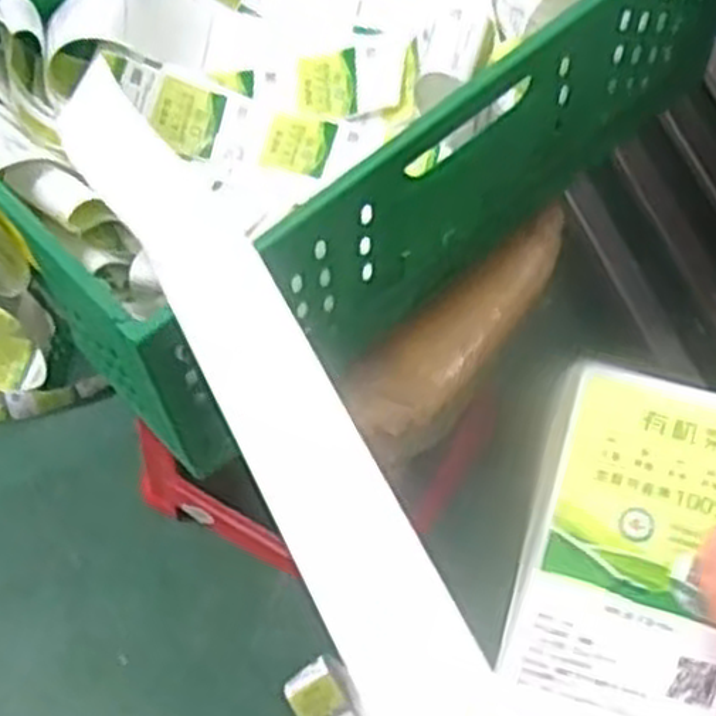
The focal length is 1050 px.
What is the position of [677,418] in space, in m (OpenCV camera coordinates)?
(0.087, 0.017, 0.290)

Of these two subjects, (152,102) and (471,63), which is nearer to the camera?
(471,63)

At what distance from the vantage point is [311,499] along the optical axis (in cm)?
56.8

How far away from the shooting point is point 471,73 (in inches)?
30.01

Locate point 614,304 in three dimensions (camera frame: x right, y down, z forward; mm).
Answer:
(345, -69, 1437)

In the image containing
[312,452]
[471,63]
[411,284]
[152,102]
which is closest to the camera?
[312,452]

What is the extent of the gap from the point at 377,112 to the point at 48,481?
89.2 centimetres

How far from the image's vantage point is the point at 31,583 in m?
1.57

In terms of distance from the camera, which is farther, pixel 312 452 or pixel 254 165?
pixel 254 165

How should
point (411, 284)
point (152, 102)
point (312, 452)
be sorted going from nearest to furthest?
1. point (312, 452)
2. point (411, 284)
3. point (152, 102)

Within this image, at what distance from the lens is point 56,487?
5.187 feet

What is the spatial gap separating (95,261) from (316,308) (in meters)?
0.18

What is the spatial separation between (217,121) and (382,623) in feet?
1.91

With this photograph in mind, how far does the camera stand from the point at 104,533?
157.3 cm

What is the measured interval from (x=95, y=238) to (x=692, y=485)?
633 millimetres

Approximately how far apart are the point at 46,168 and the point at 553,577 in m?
0.63

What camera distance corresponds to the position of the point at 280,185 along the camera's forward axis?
0.94 m

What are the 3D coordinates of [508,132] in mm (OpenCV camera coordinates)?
(116, -172, 836)

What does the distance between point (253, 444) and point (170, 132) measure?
46.9cm

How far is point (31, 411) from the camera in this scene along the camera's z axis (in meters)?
1.62

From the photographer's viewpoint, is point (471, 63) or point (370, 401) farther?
point (370, 401)

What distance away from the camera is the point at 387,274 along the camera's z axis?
32.93 inches

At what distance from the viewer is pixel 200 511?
4.773 ft
